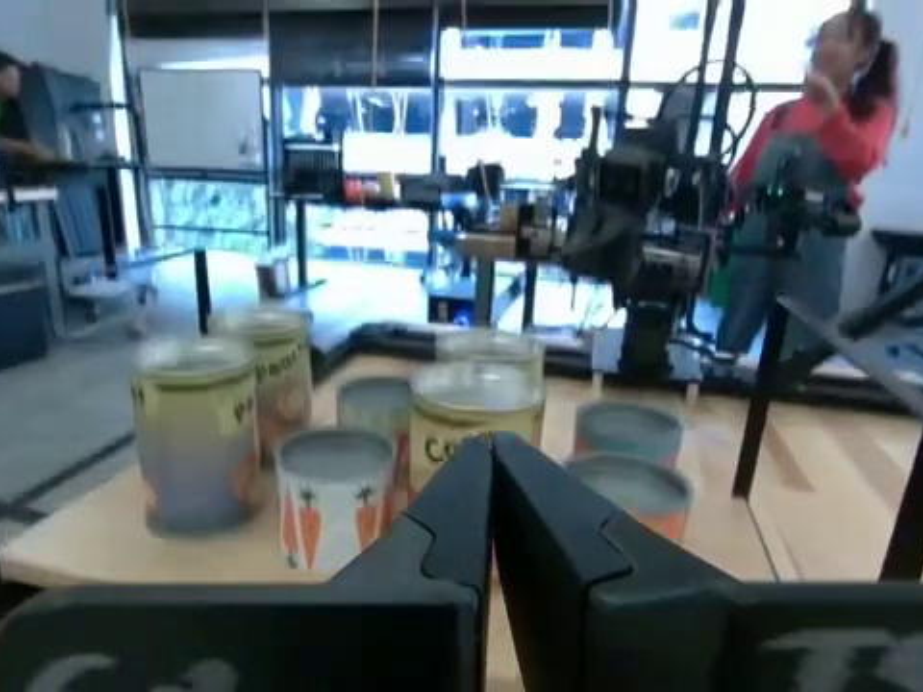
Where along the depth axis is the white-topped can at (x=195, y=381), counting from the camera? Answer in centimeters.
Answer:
31.5
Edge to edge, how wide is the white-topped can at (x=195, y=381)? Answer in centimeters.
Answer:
6.0
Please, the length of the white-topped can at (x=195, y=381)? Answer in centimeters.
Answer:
10.5
